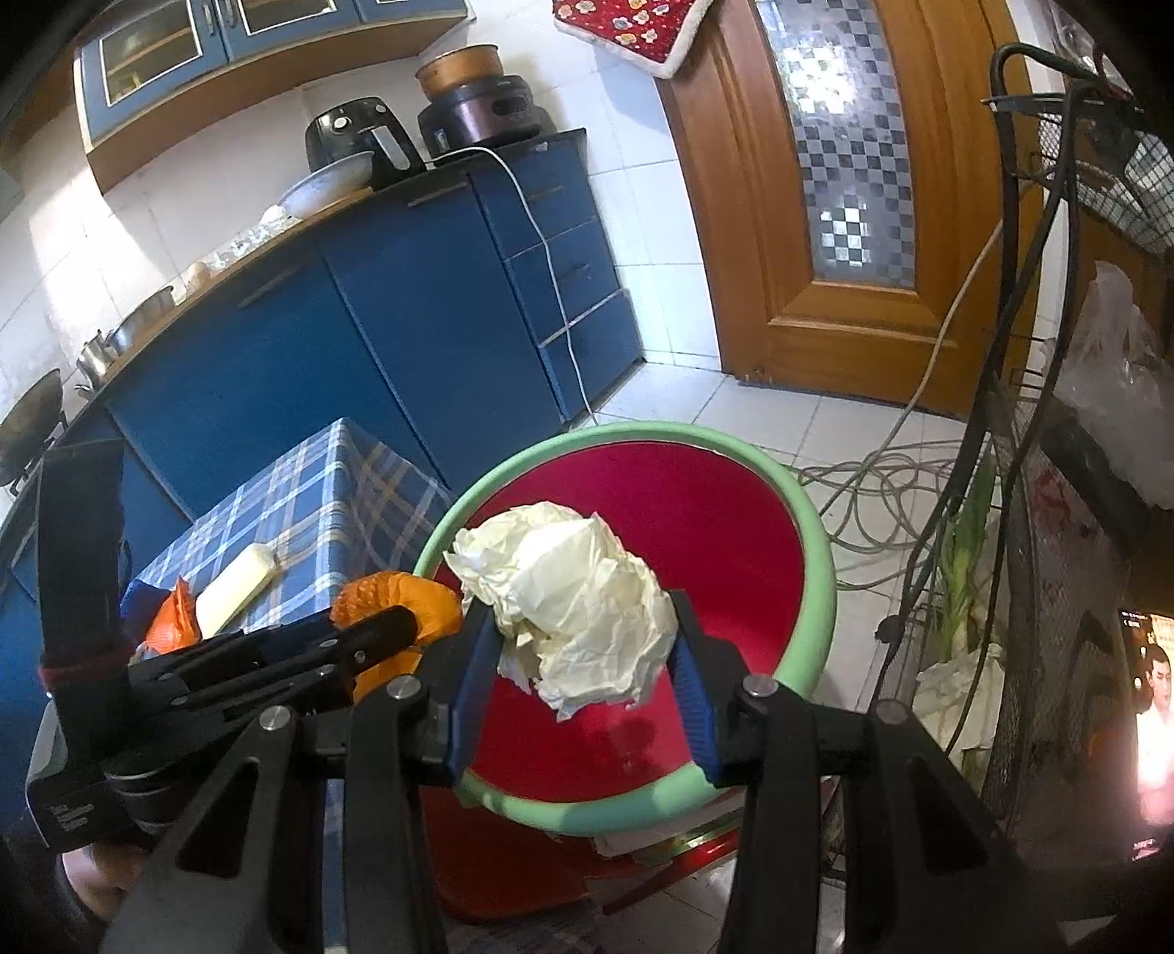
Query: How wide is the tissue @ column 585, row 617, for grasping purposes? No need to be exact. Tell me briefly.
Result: A gripper closing on the tissue @ column 585, row 617 needs an opening of about 0.04 m.
